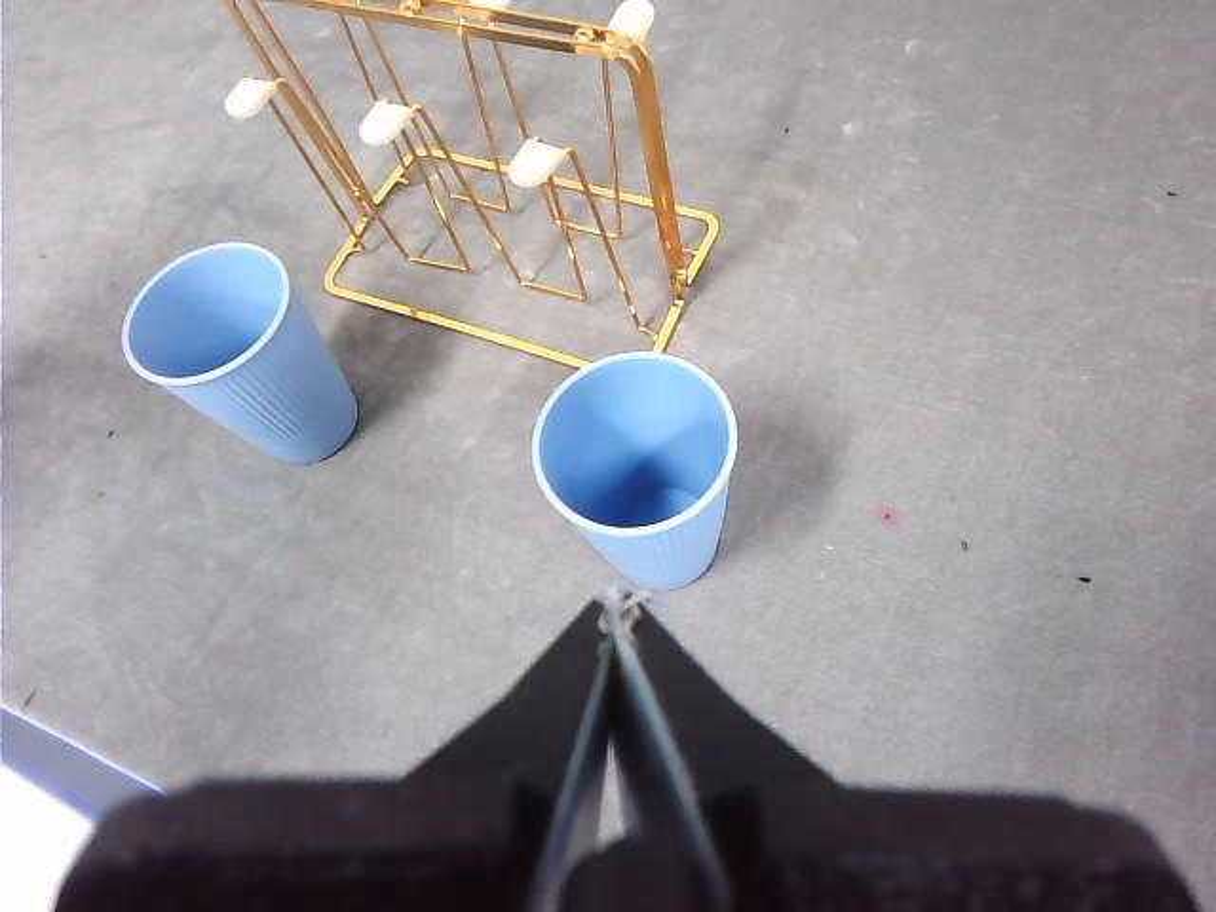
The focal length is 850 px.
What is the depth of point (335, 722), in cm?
41.5
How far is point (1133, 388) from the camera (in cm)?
43.2
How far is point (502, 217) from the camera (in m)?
0.554
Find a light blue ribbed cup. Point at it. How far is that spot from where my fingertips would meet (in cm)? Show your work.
Where the fingertips would meet: at (629, 658), depth ≈ 12.3 cm
Light blue ribbed cup: at (217, 327), depth ≈ 46.0 cm
Ahead = object depth − fingertip depth = 46.0 − 12.3 = 33.7 cm
Right of the fingertips ≈ -21.8 cm
Down from the fingertips ≈ -9.7 cm
Total distance = √(ahead² + right² + down²) = √(33.7² + (-21.8)² + (-9.7)²) = 41.3 cm
